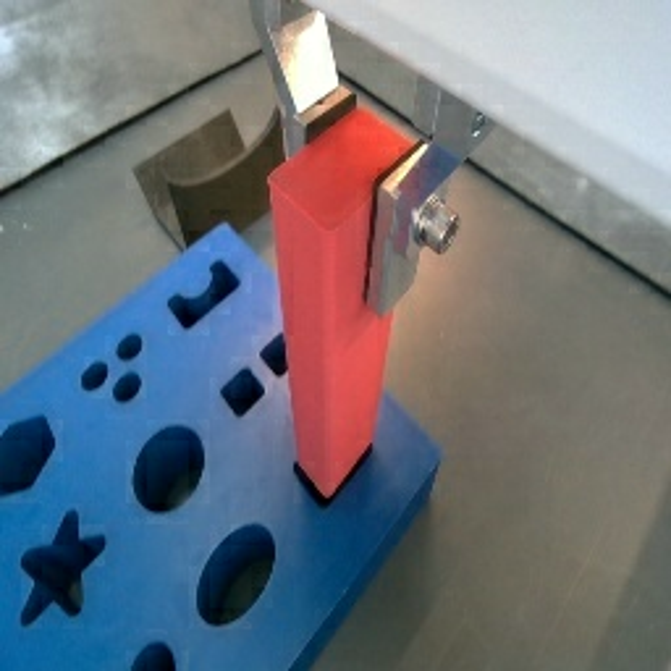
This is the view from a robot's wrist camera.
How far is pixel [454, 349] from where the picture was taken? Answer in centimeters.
34.0 cm
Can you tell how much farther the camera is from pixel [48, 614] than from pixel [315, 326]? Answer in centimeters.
7.0 cm
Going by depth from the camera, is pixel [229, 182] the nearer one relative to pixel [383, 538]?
No
